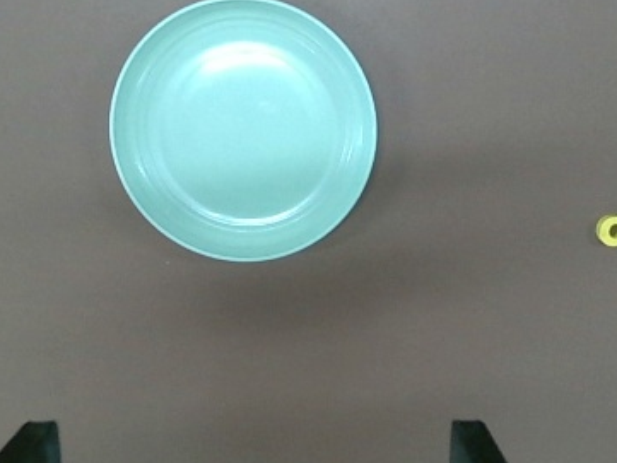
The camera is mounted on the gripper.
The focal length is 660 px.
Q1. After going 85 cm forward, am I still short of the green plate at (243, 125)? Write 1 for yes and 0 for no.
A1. 0

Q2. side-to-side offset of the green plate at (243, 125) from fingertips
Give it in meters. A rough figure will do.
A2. left: 0.03 m

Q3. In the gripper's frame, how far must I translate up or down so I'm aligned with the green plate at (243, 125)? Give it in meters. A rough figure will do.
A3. up: 0.08 m

